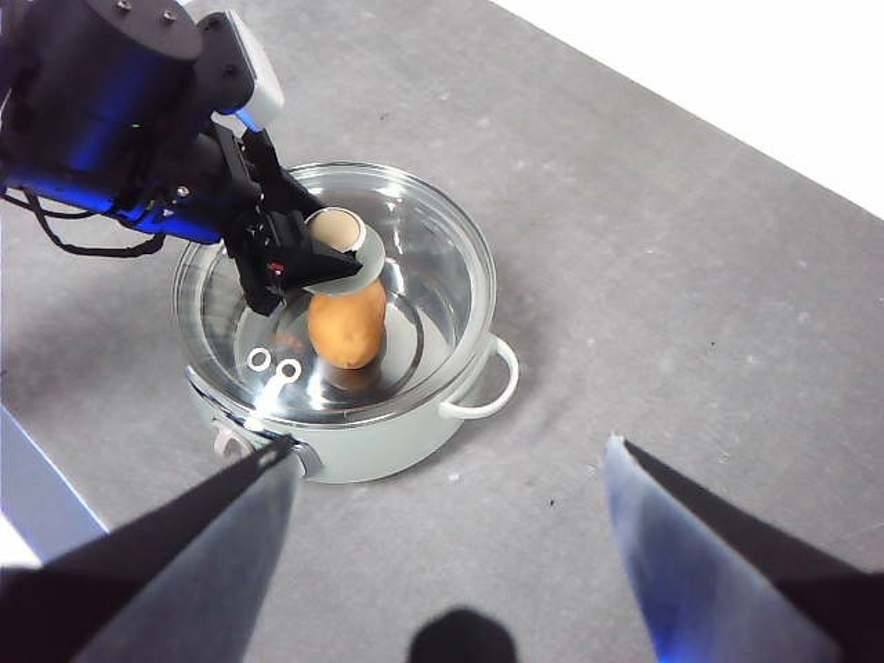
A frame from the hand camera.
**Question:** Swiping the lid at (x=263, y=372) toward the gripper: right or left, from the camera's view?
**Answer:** right

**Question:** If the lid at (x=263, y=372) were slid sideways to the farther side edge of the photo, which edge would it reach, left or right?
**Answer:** right

